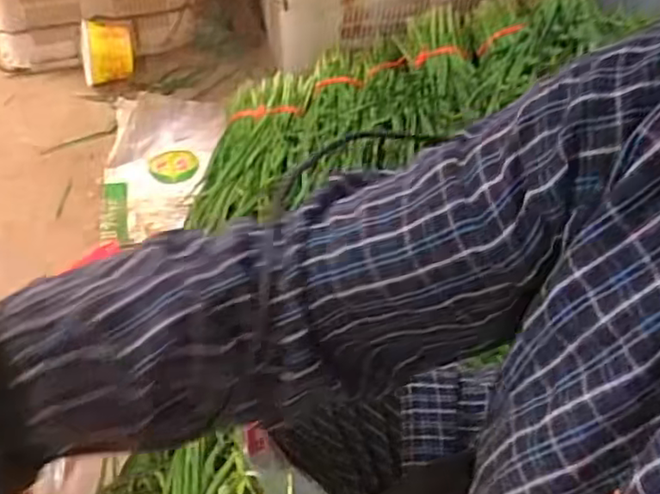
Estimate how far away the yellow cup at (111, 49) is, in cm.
144.0
